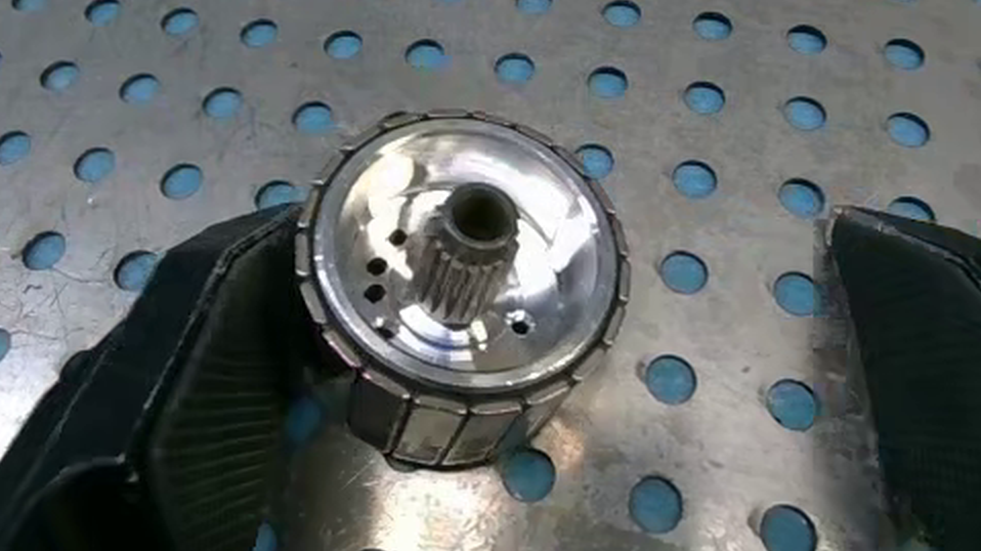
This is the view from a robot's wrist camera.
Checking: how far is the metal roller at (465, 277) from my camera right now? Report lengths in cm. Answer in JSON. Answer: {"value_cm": 9}
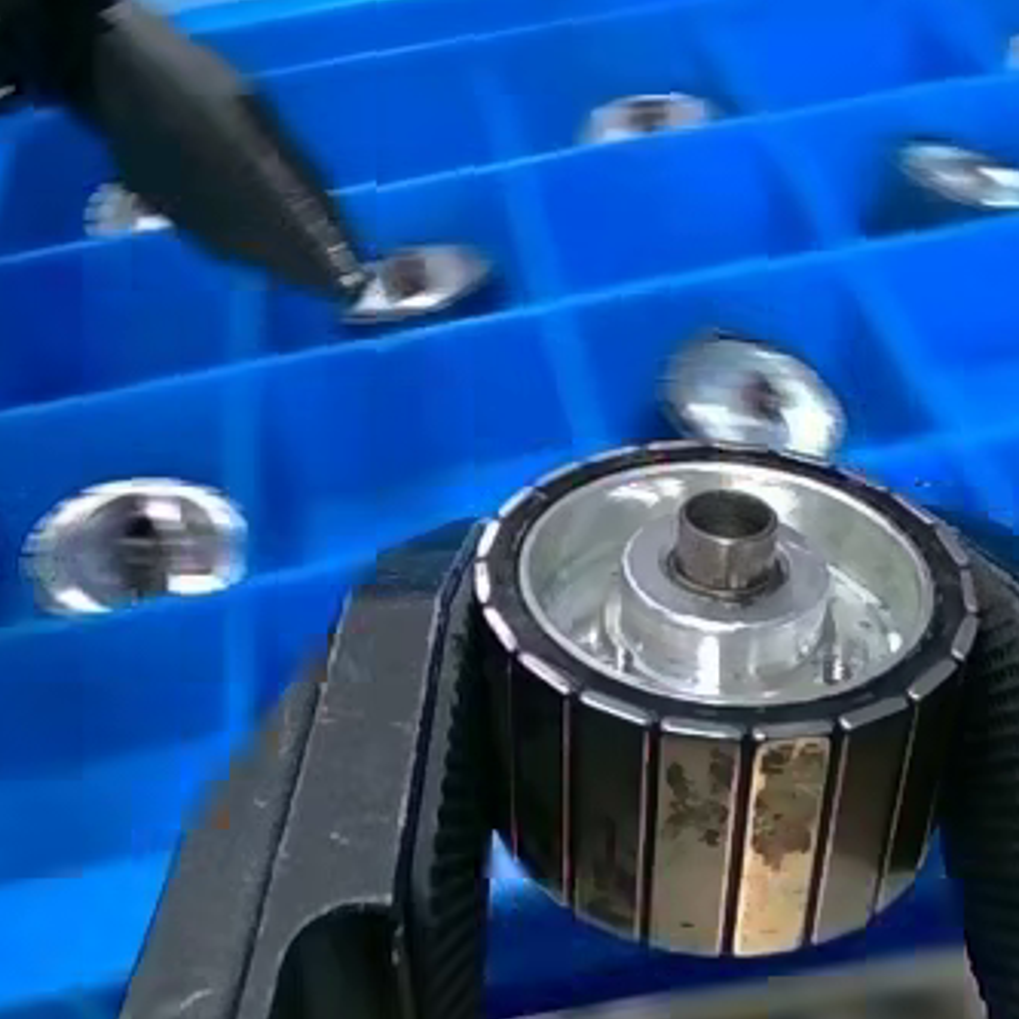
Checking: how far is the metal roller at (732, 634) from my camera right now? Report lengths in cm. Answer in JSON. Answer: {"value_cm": 8}
